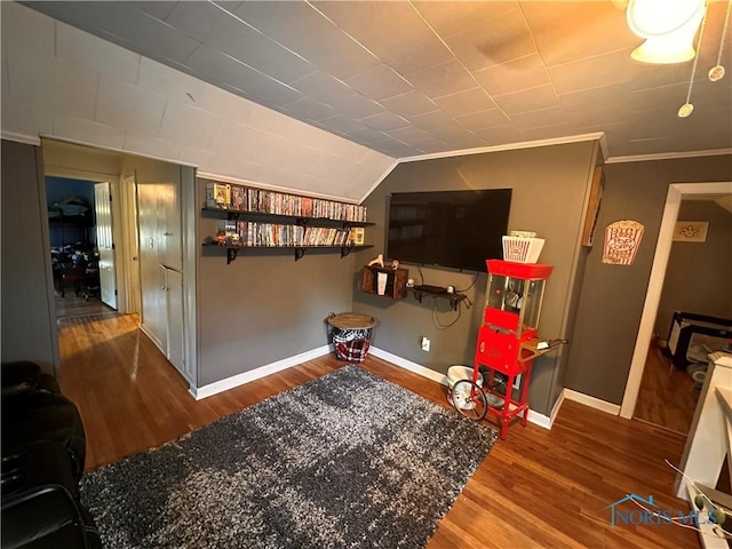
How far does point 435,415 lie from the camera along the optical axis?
2465 millimetres

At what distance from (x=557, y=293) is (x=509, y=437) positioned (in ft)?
3.97

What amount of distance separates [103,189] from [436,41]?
17.6ft

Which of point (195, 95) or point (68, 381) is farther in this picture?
point (68, 381)

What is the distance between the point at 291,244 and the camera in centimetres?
281

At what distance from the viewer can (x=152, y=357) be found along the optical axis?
3.16 meters

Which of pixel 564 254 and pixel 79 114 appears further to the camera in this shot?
pixel 564 254

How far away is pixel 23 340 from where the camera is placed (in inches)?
68.1

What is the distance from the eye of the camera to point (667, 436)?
7.96 ft

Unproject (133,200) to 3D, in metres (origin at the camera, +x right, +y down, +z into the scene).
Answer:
(-3.19, -1.01, 3.97)

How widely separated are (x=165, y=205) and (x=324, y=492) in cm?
283

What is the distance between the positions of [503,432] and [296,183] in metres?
2.80

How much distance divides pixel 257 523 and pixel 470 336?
7.17 feet

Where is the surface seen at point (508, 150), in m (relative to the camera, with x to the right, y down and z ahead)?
(1.23, -1.07, 2.50)

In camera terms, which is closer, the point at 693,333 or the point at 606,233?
the point at 606,233

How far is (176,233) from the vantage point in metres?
2.66

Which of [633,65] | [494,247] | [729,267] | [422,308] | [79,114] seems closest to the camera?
[633,65]

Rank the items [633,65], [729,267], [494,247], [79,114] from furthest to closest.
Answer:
[729,267], [494,247], [79,114], [633,65]

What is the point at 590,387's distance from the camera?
2824mm

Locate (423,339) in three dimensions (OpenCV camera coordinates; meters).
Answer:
(0.63, 0.71, 3.16)

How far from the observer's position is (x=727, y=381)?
1669 millimetres

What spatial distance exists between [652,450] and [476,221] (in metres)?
2.25

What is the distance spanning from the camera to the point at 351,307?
3822 millimetres
